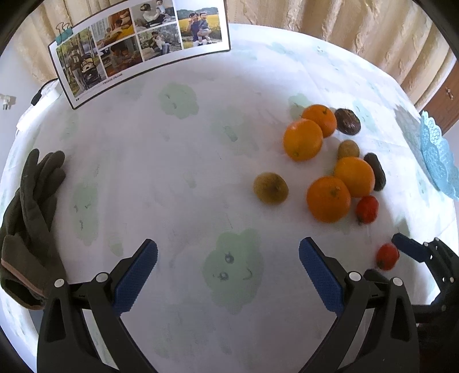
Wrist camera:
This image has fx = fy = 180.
Input: What width must the gripper clear to close on the greenish-brown fruit seen at (270, 187), in metres? Format: JSON
Output: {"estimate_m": 0.024}
Input: Identify the one closer to the camera: the greenish-brown fruit seen at (270, 187) or the dark brown fruit seen at (348, 121). Format: JSON
Output: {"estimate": "greenish-brown fruit"}
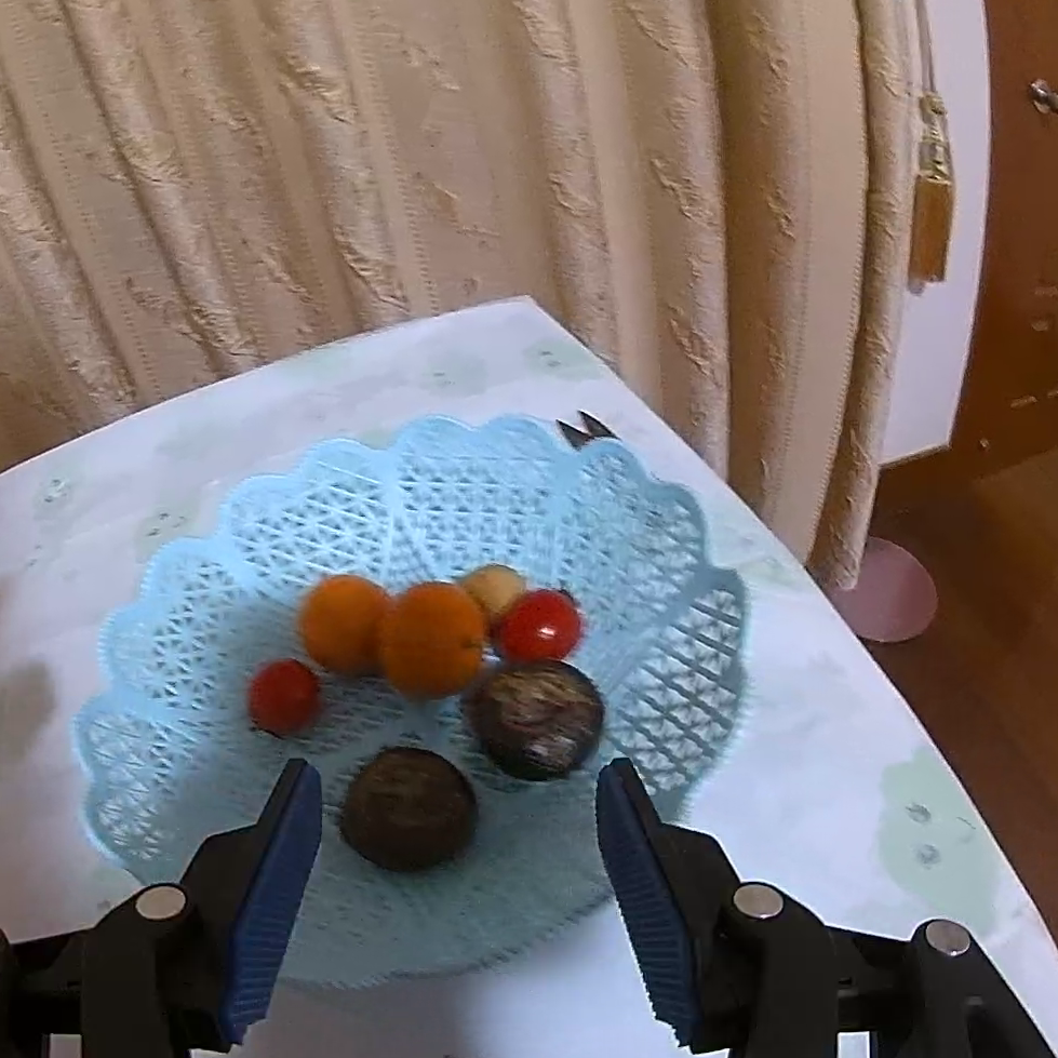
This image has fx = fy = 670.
Input: What width must the gripper clear to close on the orange seen at (433, 629), in metres? Format: JSON
Output: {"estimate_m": 0.035}
